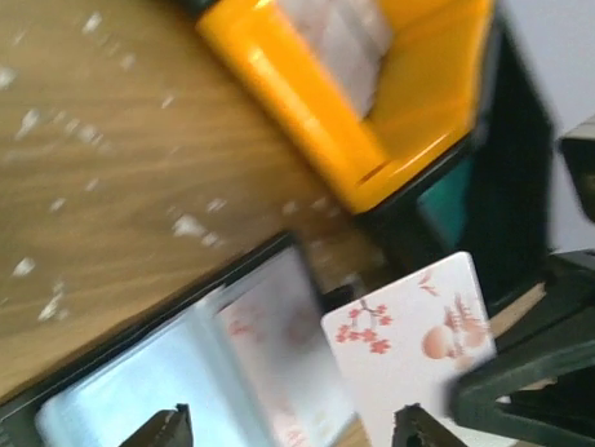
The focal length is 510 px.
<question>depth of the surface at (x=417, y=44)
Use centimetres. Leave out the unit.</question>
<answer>32.1</answer>
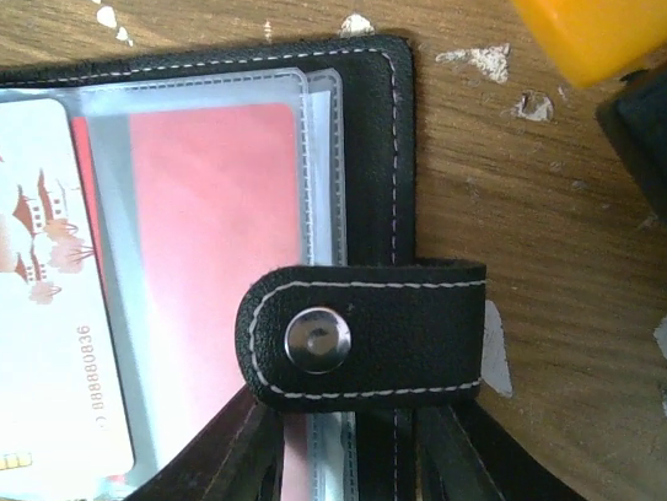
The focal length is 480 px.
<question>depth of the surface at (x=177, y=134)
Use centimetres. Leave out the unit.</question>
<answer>9.5</answer>
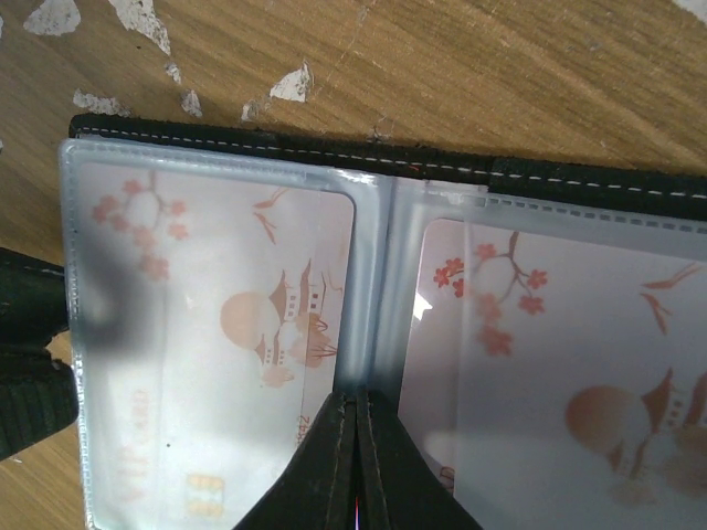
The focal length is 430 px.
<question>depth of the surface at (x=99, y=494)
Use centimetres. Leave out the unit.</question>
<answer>10.7</answer>
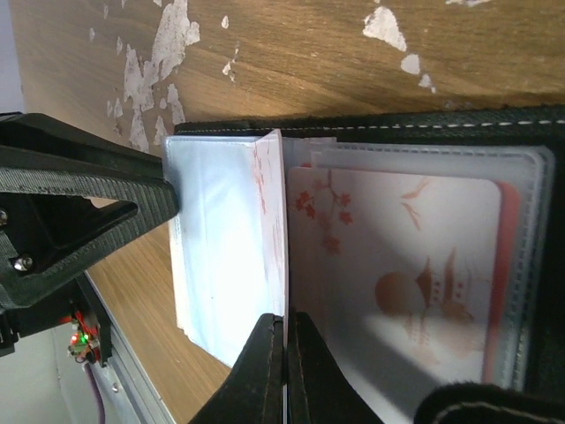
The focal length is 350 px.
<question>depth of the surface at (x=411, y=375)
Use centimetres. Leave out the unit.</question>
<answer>8.6</answer>
